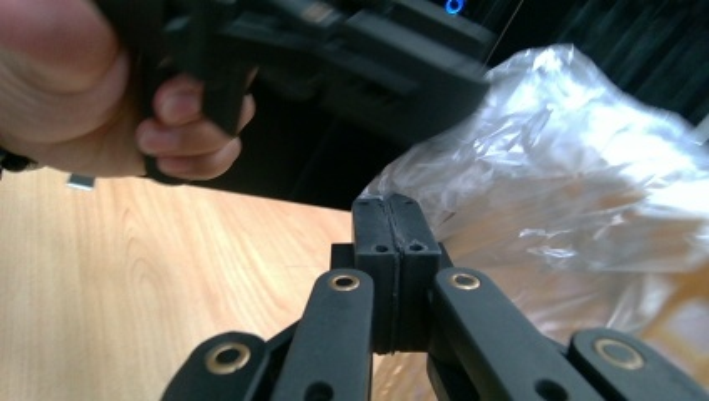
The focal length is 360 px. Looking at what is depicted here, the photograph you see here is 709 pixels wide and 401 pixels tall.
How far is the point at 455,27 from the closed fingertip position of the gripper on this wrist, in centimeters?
8.0

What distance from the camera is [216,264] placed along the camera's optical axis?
0.374 meters

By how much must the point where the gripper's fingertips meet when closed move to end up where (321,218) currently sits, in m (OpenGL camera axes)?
(-0.061, -0.023, -0.489)

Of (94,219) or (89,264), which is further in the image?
(94,219)

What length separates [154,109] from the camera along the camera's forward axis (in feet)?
0.473

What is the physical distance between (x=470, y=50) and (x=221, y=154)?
0.372ft

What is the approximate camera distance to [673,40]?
1.896 m

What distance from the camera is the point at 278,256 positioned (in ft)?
1.455

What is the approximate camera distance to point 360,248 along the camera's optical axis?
3.25 inches

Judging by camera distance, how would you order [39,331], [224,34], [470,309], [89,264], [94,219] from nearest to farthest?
[470,309] → [224,34] → [39,331] → [89,264] → [94,219]

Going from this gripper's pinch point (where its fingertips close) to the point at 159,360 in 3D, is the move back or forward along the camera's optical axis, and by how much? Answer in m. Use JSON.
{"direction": "forward", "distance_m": 0.147}

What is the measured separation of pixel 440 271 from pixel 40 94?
0.457ft

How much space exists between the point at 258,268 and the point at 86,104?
29.8cm

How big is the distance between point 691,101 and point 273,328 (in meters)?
2.367

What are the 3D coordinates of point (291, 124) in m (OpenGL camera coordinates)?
(-0.212, 0.260, -1.247)

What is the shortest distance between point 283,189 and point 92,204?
1.023 m

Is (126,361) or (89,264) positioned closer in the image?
(126,361)

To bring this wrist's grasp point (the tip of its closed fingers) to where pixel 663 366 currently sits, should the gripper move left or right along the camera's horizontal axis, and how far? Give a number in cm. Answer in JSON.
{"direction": "right", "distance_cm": 3.6}

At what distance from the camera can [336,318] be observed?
2.39 inches

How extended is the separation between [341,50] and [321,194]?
1.356 m

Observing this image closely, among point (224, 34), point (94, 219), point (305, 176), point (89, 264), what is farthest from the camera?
point (305, 176)

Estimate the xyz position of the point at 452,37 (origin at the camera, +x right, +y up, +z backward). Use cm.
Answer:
(3.7, 6.1, -13.6)

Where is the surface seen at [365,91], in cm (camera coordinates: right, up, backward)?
(0.3, 2.8, -9.5)

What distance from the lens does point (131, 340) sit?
26.1cm

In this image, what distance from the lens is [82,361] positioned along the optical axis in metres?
0.232

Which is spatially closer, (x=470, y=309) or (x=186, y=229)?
(x=470, y=309)

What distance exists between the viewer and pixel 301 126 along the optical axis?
1262 millimetres
